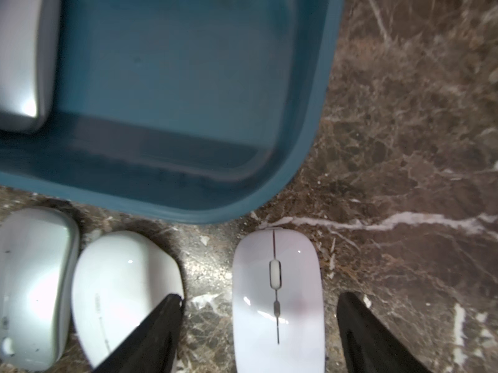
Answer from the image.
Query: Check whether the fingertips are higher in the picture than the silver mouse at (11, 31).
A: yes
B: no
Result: B
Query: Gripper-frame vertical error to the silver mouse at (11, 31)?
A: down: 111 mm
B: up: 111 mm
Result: B
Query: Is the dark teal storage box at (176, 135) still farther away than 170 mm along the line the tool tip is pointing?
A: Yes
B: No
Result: B
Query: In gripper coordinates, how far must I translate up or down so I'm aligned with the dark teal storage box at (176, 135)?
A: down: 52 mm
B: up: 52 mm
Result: B
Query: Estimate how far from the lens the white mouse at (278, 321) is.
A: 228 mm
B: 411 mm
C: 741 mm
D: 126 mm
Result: D
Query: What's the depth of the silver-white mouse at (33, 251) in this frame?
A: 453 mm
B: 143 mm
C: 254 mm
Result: B
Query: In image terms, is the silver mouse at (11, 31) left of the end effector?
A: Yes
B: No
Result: A
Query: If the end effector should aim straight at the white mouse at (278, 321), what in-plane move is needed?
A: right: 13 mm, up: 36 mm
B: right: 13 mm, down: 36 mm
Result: B
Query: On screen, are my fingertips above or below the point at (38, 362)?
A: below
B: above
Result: B
